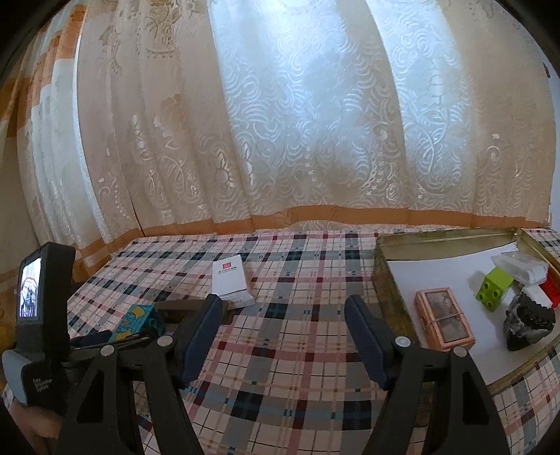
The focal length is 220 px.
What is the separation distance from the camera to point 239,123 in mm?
292

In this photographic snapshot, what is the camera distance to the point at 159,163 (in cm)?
36.7

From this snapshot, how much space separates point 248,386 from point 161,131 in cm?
43.6

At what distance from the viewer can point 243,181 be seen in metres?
0.354

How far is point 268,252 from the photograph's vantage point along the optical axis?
0.337 metres

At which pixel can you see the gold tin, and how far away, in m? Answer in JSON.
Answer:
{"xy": [382, 280], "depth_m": 0.197}

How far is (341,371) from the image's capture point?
0.493ft

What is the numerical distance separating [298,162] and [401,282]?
0.825ft

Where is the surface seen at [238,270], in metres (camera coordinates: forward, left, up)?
(0.259, 0.054, -0.035)

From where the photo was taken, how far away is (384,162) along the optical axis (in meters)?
0.294

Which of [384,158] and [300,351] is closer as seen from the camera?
[300,351]

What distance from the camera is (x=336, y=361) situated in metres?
0.160

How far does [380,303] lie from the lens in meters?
0.204

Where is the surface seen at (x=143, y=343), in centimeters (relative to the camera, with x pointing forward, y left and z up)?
(13.3, 11.2, -8.3)

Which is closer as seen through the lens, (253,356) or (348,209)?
(253,356)

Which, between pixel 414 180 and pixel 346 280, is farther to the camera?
pixel 414 180

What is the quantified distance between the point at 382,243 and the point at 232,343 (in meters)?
0.195

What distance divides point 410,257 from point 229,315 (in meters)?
0.230
